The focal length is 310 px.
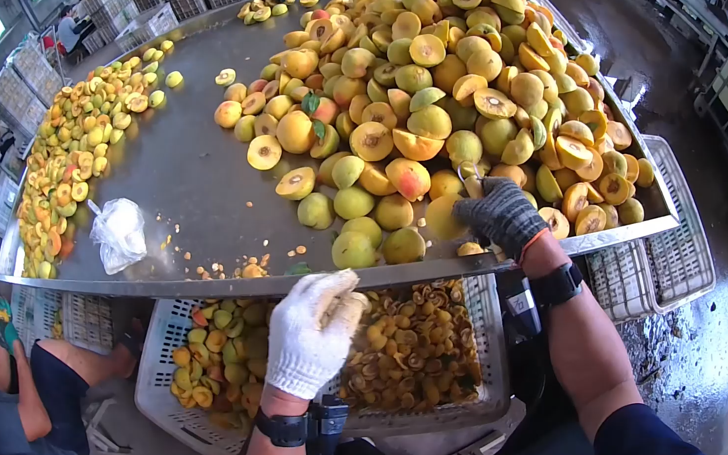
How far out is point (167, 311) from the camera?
2.015 feet

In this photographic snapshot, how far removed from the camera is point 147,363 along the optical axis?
54.8 cm

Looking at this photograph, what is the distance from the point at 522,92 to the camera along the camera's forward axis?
1.247 ft

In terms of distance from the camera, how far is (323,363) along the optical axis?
0.27 m

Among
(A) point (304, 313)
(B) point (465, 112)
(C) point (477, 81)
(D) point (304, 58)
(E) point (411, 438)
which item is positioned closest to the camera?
(A) point (304, 313)

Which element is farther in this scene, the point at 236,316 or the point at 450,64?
the point at 236,316

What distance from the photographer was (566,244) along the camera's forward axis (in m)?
0.37

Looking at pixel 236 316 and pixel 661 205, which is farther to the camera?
pixel 236 316

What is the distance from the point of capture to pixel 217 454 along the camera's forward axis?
470 mm

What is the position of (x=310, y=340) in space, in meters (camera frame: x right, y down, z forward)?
(-0.050, 0.104, 0.263)

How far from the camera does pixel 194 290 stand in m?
0.40

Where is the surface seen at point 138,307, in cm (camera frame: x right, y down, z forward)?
(-75.8, 27.5, 78.9)

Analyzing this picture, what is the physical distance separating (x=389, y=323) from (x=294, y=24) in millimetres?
948

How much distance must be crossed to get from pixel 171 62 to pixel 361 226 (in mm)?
990

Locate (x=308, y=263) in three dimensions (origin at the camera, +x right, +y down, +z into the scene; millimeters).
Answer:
(-85, 55, 460)

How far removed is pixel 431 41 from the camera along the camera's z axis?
41.4 cm

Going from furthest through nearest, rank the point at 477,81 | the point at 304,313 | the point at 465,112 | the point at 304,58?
the point at 304,58 > the point at 465,112 > the point at 477,81 > the point at 304,313

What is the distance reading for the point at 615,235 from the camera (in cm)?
36.7

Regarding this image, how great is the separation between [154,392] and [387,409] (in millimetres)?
584

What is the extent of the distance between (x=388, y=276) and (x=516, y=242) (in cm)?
17.2

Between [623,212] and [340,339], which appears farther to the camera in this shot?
[623,212]

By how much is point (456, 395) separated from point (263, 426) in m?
0.50

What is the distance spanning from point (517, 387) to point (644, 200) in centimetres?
45.4
